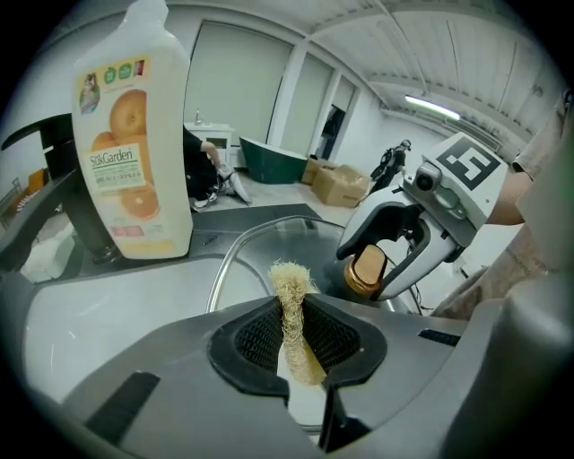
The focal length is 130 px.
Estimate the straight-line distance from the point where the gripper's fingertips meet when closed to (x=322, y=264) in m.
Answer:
0.096

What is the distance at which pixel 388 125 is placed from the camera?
3.071 m

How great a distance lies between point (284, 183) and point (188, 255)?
8.129 feet

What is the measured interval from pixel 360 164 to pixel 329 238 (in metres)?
4.775

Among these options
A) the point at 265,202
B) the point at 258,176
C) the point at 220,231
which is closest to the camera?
the point at 220,231

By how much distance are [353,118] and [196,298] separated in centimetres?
429.3

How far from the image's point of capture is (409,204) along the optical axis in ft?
0.395

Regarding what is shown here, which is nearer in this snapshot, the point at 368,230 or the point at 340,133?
the point at 368,230

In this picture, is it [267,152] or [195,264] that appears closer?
[195,264]

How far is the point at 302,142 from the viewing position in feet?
9.177

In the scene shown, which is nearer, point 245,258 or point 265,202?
point 245,258

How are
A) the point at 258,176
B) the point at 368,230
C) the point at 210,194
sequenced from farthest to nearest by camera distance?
the point at 258,176 → the point at 210,194 → the point at 368,230

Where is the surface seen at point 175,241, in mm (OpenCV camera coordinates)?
(-131, 14, 126)

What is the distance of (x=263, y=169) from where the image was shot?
2.036m

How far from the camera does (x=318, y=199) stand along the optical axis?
2.369 metres

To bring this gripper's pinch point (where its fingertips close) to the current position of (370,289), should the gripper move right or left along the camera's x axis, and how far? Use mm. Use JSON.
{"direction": "right", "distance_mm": 59}

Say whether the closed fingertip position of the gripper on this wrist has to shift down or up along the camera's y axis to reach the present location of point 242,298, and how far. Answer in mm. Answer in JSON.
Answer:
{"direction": "down", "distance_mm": 22}

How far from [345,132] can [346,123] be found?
0.249m

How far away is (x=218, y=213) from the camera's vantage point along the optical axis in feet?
0.760

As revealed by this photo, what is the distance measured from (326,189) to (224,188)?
61.73 inches

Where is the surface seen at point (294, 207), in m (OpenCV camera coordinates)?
(0.007, -0.052, 0.324)

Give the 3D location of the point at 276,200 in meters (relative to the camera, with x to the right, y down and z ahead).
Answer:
(-0.217, -0.414, 1.920)

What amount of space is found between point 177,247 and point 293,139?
3.195 metres

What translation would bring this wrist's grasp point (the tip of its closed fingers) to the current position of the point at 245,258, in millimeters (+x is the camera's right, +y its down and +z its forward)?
(-71, -14, 66)

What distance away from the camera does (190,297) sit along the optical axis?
12.3 centimetres

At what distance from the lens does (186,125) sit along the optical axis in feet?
4.219

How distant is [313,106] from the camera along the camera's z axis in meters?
2.291
